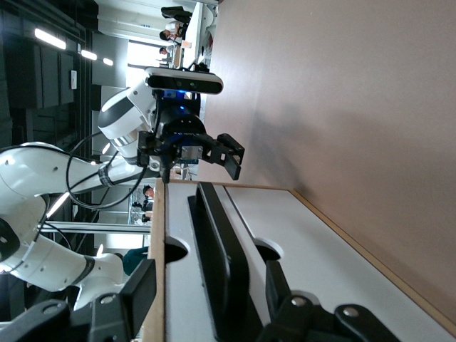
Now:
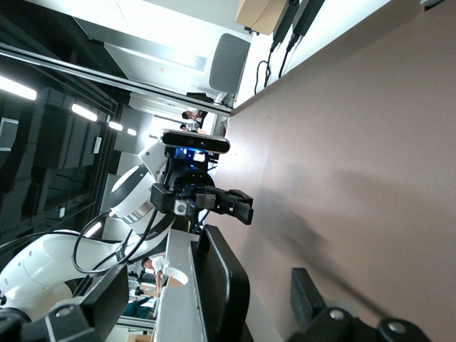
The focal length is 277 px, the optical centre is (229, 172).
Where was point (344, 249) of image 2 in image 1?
[385, 34]
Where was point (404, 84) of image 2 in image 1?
out of view
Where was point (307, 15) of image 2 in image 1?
out of view
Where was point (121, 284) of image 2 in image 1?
on the gripper
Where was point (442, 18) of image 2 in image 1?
out of view
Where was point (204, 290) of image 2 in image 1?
moved
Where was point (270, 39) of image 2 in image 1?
out of view
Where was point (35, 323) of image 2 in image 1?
on the gripper
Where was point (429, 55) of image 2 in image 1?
out of view
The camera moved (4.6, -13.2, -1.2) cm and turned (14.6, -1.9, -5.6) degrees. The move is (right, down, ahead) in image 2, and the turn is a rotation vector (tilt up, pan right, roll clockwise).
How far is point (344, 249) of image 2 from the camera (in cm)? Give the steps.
In image 1: (385, 34)
Lens distortion: small
With the camera's turn undone = (385, 34) rotated by (-14.6, 1.9, 5.6) degrees = (393, 127)
Parallax in y = 127 - 249 = -122 px
Pixels from centre = 127 - 172 = -45 px
Depth = (focal length × move down - pixels from centre × move ahead) / parallax = (277 × (-13.2) - (-45) × (-1.2)) / (-122) = (-3656.4 - 54) / (-122) = -3710.4 / (-122) = 30.4 cm
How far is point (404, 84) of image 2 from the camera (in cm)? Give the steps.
In image 1: out of view, so can't triangulate
Depth ≈ 27.1 cm
